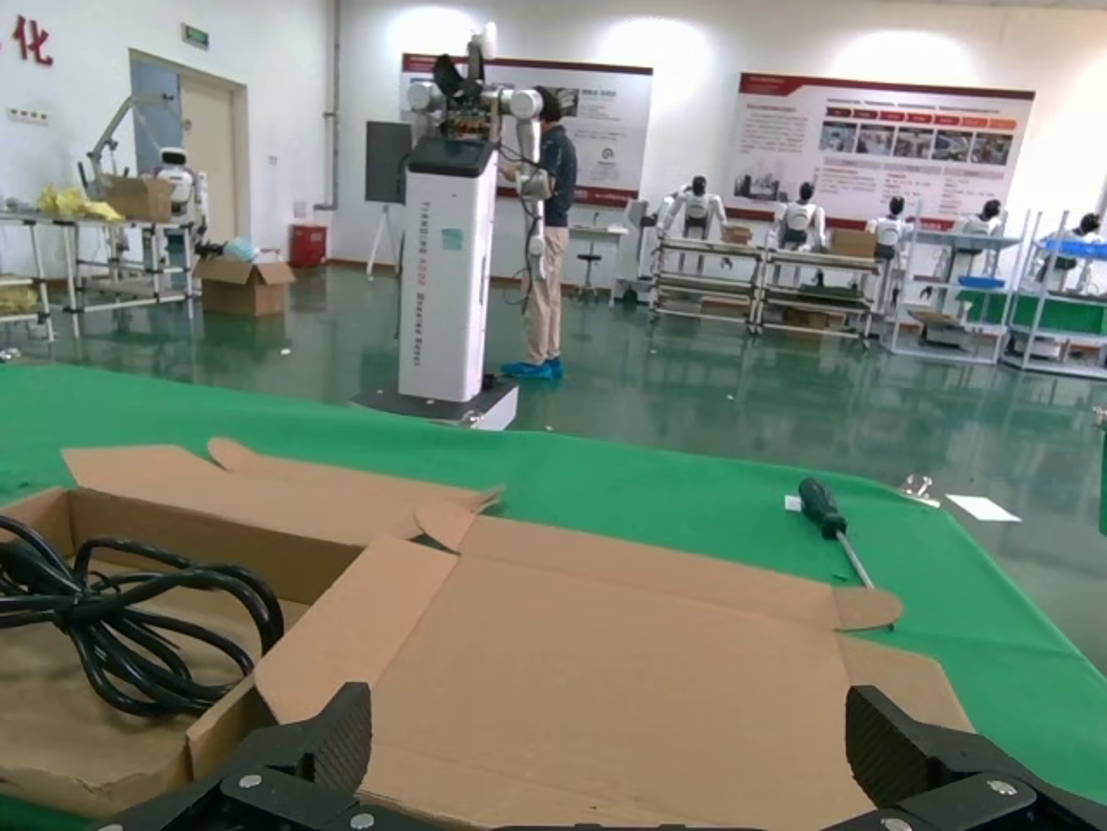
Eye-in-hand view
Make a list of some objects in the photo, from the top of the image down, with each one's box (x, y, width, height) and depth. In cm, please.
green exit sign: [182, 24, 27, 26]; 507.5 cm
white robot: [367, 24, 185, 405]; 255.5 cm
white robot: [150, 147, 59, 95]; 473.8 cm
brown cardboard box: [106, 175, 67, 48]; 431.9 cm
white robot: [657, 175, 69, 99]; 562.9 cm
metal rack: [1001, 211, 106, 168]; 474.6 cm
metal rack: [882, 213, 147, 152]; 535.7 cm
metal rack: [0, 215, 55, 126]; 370.9 cm
red box: [289, 225, 38, 43]; 626.2 cm
brown cardboard box: [721, 225, 31, 19]; 567.7 cm
brown cardboard box: [830, 229, 47, 31]; 548.8 cm
metal rack: [650, 237, 115, 87]; 591.5 cm
metal rack: [754, 249, 130, 97]; 544.2 cm
brown cardboard box: [195, 258, 99, 59]; 498.8 cm
open cardboard box: [64, 440, 903, 389]; 33.4 cm
black screwdriver: [799, 478, 74, 111]; 65.9 cm
white paper: [948, 495, 73, 28]; 273.6 cm
black coiled cable: [0, 516, 284, 201]; 34.4 cm

